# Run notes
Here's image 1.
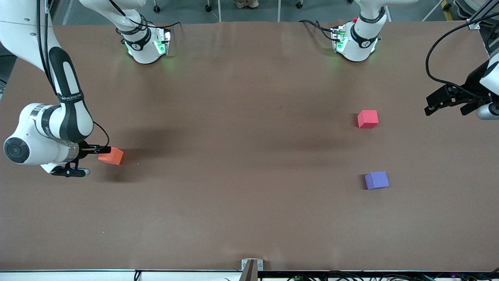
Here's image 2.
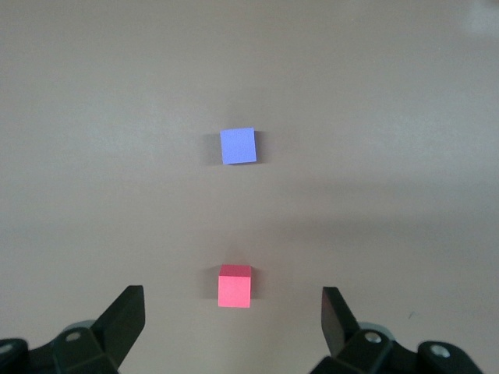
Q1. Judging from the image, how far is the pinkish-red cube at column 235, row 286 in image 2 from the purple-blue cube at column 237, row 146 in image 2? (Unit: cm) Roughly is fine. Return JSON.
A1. {"answer_cm": 26}

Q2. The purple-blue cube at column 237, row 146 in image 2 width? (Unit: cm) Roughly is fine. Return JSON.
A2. {"answer_cm": 6}

